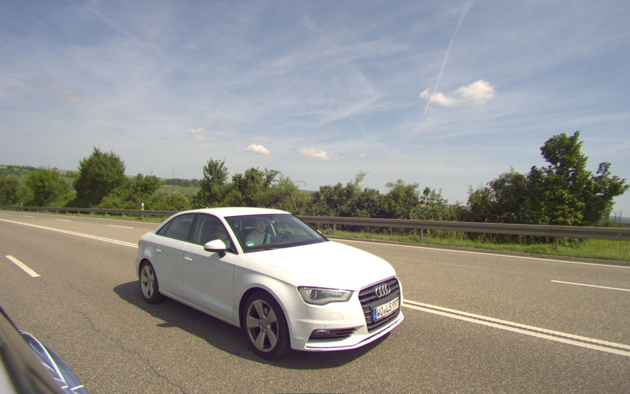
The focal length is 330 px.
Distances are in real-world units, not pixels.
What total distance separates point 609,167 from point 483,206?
3.97 metres

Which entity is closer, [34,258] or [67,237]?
[34,258]

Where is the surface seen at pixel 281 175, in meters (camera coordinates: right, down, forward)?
(-1.98, -1.41, 22.89)

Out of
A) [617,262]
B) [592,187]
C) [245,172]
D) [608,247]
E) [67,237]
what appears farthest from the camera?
[245,172]

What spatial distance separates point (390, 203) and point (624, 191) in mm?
8090

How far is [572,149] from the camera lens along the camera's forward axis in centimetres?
1144

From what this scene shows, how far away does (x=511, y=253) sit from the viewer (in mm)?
9528

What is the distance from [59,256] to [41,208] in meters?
58.4

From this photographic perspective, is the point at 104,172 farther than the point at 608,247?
Yes

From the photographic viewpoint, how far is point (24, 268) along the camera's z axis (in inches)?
297

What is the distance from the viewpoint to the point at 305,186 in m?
23.0

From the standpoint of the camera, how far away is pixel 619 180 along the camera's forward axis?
1057 centimetres

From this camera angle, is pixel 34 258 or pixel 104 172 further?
pixel 104 172

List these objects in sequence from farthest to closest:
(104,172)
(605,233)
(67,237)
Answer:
(104,172) > (67,237) > (605,233)

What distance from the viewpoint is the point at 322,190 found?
61.3 ft

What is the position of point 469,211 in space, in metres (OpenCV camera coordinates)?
(6.98, 0.67, 14.32)

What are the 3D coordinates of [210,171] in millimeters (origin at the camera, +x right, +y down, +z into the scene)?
(-8144, -1963, 26760)

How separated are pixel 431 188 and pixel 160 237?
12.6 m

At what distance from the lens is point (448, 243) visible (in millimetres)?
11122

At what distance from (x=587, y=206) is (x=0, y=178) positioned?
10296 cm

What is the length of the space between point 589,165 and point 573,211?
162 cm

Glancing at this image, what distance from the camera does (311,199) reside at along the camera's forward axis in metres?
19.1

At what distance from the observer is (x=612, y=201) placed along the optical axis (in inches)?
420
